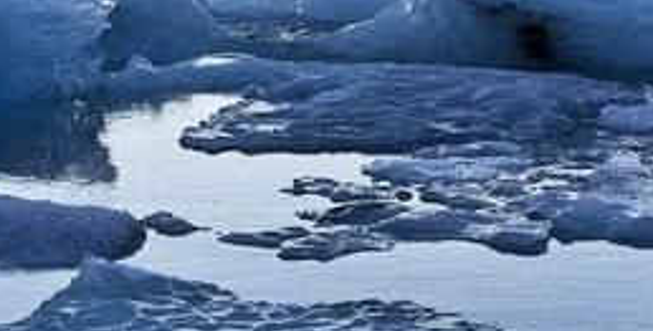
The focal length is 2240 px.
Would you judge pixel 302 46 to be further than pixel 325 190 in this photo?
Yes

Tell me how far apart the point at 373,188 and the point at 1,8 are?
1.30 m

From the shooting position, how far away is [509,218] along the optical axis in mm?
3850

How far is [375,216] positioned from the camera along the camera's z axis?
389 cm

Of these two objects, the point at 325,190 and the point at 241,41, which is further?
the point at 241,41

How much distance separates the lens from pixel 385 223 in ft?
12.5

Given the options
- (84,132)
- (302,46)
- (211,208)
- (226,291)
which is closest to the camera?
(226,291)

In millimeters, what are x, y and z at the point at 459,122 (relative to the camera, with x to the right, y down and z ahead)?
(281, -91, 4743)

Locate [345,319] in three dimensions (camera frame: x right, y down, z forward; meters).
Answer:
(0.03, 0.22, 3.19)

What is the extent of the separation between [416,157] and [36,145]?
806mm

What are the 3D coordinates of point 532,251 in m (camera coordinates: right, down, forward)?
(0.34, 0.14, 3.64)

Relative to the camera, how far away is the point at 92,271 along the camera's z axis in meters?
3.28

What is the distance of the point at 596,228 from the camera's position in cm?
375

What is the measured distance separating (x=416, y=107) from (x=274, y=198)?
884 mm

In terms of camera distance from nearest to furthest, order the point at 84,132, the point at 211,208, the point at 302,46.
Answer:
1. the point at 211,208
2. the point at 84,132
3. the point at 302,46

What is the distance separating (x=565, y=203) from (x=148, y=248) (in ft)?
2.50

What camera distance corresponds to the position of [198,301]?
10.7 feet

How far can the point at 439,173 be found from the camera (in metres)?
4.24

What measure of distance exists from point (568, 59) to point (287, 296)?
92.8 inches

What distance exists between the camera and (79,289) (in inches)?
128

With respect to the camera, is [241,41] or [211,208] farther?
[241,41]

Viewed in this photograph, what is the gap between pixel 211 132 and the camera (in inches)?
185

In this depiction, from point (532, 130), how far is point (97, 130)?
3.05 feet
